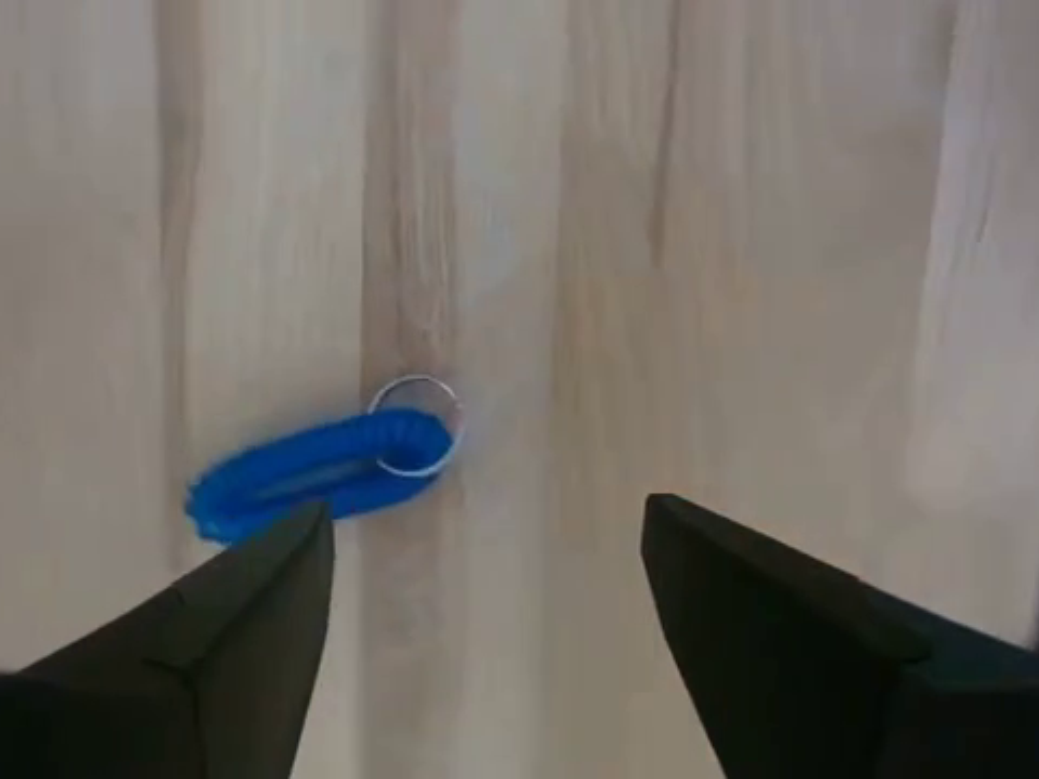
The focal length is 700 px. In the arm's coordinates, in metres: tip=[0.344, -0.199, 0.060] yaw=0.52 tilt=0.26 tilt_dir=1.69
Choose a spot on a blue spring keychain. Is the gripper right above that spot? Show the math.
Blue spring keychain: pixel (364, 461)
Going straight down, the gripper lands at: (437, 453)
Error right in the image ~ -0.017 m
Error up in the image ~ -0.003 m
Image right, in the arm's axes = (cos(yaw), sin(yaw)) = (cos(0.52), sin(0.52)) = (0.868, 0.497)
Image up, in the arm's axes = (-sin(yaw), cos(yaw)) = (-0.497, 0.868)
Move = error right * image right + error up * image up = -0.017 * (0.868, 0.497) + (-0.003) * (-0.497, 0.868) = (-0.013, -0.011) m
New position = tip + move = (0.344, -0.199) + (-0.013, -0.011) = (0.331, -0.210) m
Distance to move = sqrt((-0.013)**2 + (-0.011)**2) = 0.017 m
Lined up (within 0.02 m)? 0.017 < 0.02, so yes
